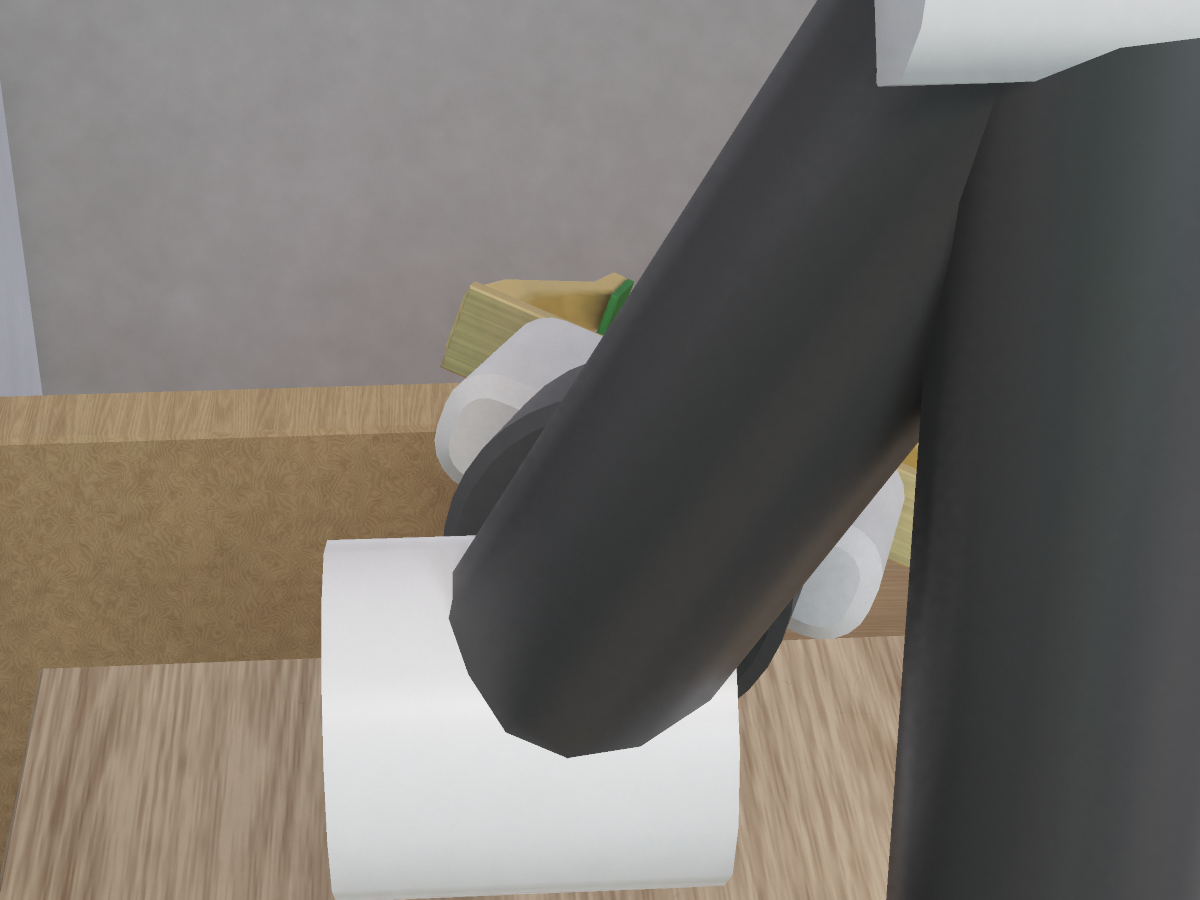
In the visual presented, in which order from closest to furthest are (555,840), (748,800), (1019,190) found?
(1019,190), (555,840), (748,800)

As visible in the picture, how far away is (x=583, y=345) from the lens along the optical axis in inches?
20.48

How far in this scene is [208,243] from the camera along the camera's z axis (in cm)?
252.2

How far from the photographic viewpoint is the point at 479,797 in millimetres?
348

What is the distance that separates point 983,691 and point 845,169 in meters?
0.067

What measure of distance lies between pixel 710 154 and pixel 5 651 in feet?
3.298

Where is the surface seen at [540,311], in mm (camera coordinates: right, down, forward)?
(-14, -32, 541)

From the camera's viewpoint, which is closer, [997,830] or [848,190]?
[848,190]

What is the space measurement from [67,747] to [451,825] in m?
0.691

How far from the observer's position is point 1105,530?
27.4cm

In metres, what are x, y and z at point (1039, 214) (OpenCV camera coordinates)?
(0.049, -0.026, 0.261)

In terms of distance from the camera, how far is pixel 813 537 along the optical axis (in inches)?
12.43

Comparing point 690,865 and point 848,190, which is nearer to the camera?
point 848,190

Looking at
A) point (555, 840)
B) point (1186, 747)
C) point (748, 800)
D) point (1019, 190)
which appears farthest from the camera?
point (748, 800)

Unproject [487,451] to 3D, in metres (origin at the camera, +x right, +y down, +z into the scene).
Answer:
(-0.021, 0.000, 0.441)

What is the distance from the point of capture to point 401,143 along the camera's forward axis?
2.462m

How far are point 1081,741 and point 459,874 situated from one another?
0.359 feet

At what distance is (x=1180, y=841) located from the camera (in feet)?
0.975

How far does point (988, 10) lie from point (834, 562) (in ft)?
0.791

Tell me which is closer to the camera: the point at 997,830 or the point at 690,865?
the point at 997,830

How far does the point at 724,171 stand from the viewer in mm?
295

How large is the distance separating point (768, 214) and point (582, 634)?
74mm

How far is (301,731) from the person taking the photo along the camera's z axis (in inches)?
40.01
